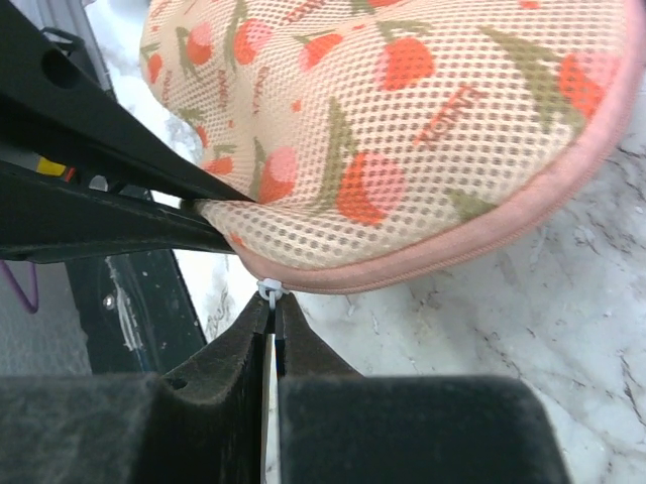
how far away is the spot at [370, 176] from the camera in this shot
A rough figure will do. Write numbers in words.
Thirteen centimetres
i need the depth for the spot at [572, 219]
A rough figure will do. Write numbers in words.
Nineteen centimetres
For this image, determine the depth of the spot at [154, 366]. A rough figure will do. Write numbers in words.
Thirty-one centimetres
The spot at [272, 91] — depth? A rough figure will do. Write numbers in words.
Seventeen centimetres
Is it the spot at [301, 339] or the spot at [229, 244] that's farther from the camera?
The spot at [229, 244]
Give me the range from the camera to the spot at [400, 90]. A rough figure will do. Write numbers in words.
Thirteen centimetres
